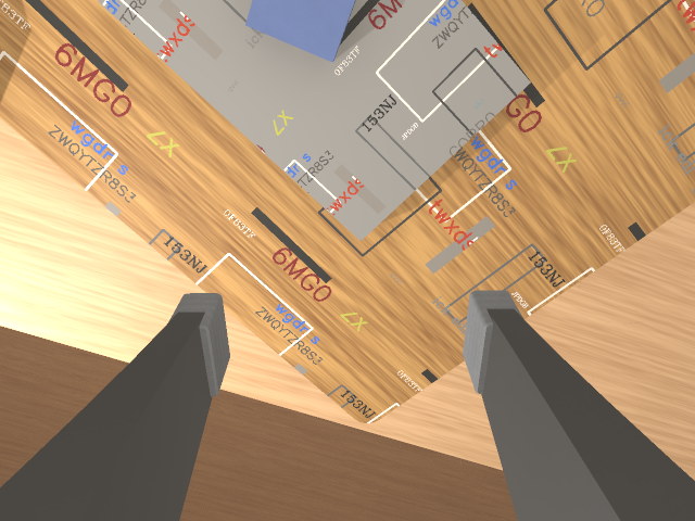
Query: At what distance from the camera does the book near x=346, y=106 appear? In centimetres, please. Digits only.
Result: 33.6
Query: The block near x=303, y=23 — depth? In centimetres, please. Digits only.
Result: 29.7
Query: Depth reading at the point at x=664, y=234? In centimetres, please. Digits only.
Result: 39.1
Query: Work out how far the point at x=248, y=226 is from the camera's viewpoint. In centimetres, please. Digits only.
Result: 39.6
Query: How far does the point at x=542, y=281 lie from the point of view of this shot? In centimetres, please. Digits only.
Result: 41.0
